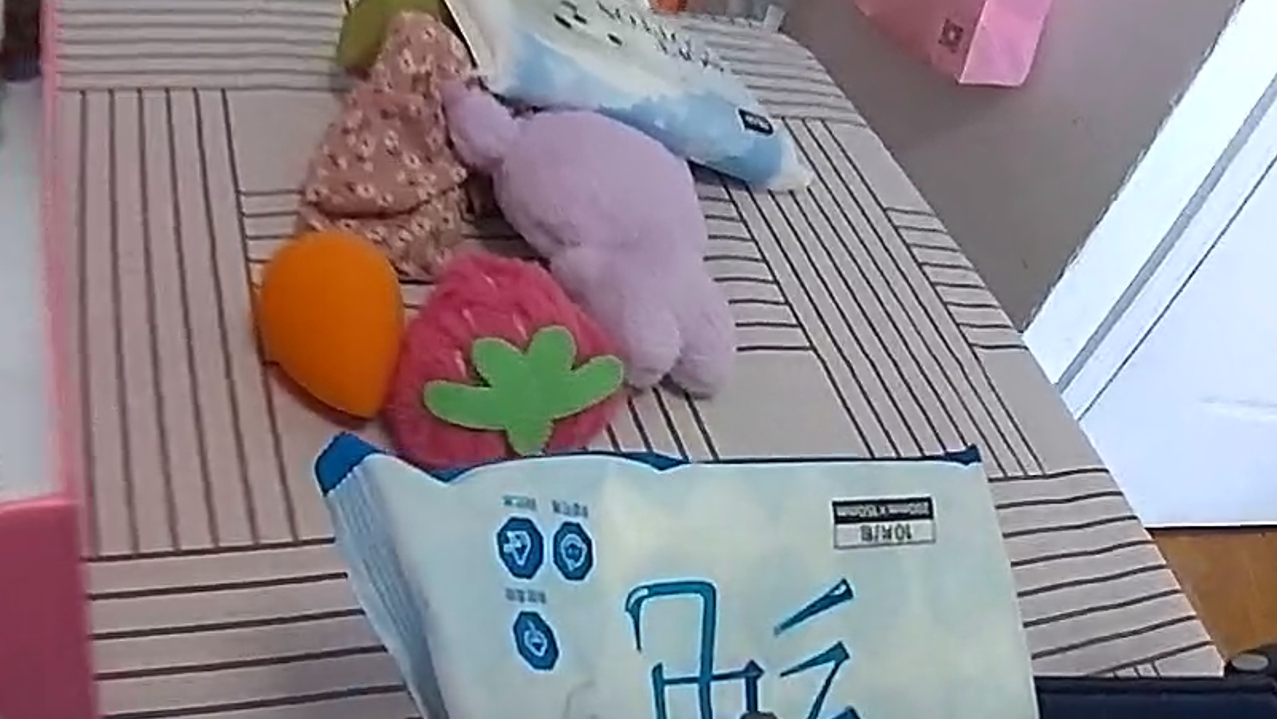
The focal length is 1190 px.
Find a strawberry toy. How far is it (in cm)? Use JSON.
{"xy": [499, 357], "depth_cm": 30.2}
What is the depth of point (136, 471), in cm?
28.9
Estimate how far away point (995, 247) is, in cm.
104.3
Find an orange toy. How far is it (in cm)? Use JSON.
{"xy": [332, 302], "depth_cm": 30.2}
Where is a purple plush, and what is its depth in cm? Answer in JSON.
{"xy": [611, 222], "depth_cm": 35.0}
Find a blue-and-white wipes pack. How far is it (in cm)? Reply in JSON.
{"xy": [691, 605], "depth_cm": 16.8}
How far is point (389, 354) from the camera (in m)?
0.306
